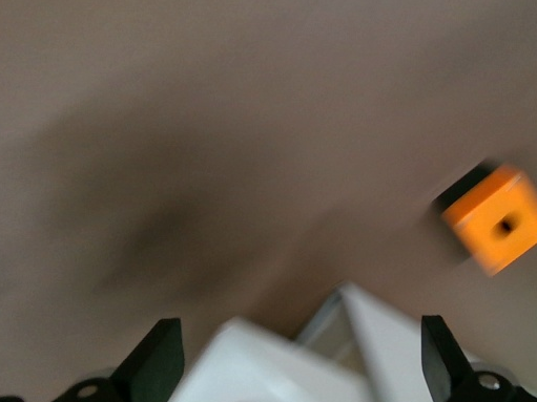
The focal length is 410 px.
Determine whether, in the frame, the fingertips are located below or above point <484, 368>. Above.
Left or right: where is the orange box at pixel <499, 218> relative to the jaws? Right.
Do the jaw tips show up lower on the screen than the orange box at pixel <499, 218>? Yes.
